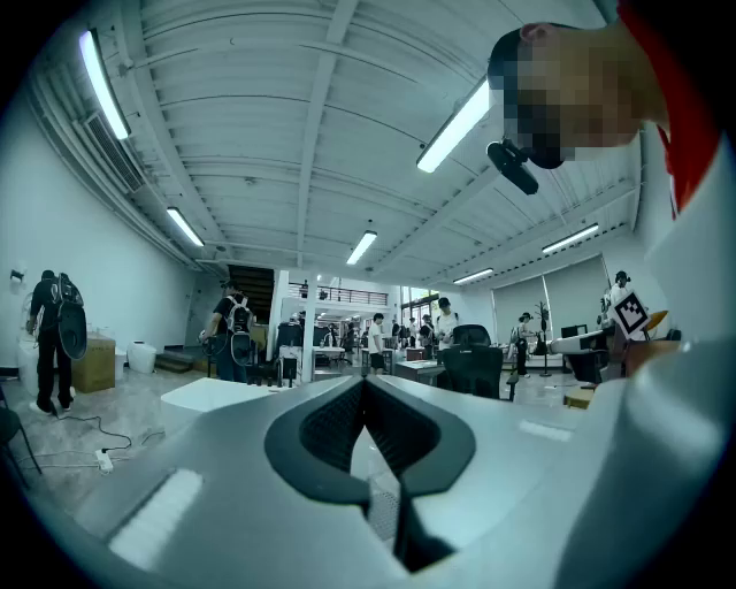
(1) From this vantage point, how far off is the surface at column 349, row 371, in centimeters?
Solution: Approximately 426.0 cm.
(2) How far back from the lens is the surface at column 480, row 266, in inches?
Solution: The surface at column 480, row 266 sits about 149.6 in away.
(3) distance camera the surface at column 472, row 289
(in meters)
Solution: That's 5.067 m.
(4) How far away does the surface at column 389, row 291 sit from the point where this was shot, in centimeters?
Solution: Maybe 531.9 cm.
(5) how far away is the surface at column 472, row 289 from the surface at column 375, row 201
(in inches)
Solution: 175.2 in
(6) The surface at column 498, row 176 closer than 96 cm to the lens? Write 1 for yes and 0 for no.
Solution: 0
